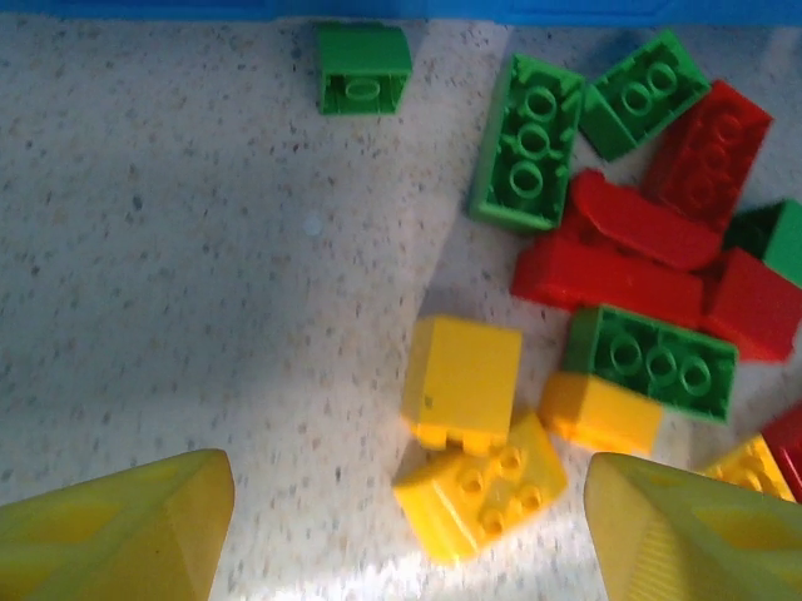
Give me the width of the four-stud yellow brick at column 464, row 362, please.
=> The four-stud yellow brick at column 464, row 362 measures 3.9 centimeters across.
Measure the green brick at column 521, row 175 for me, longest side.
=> At its longest, the green brick at column 521, row 175 measures roughly 6.7 centimeters.
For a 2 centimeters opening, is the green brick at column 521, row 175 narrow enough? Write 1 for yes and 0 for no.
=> 0
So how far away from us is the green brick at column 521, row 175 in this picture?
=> Along the camera's viewing axis, the green brick at column 521, row 175 is 19.0 centimeters out.
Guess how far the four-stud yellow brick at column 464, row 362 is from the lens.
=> The four-stud yellow brick at column 464, row 362 has a depth from the camera of 16.3 centimeters.
